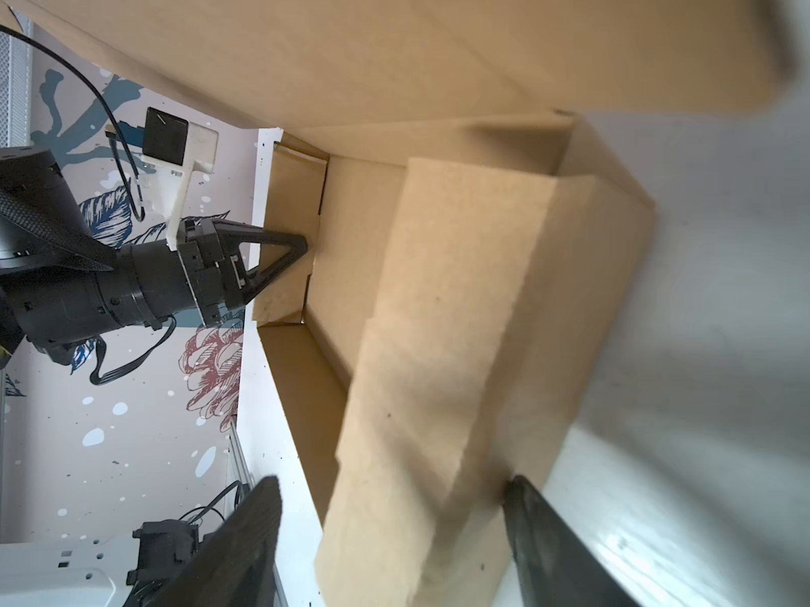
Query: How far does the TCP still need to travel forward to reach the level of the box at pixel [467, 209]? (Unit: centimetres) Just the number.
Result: 2.2
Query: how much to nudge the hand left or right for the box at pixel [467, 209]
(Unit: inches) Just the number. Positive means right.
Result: 0.7
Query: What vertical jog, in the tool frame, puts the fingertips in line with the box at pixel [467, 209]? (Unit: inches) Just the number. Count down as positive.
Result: -2.7
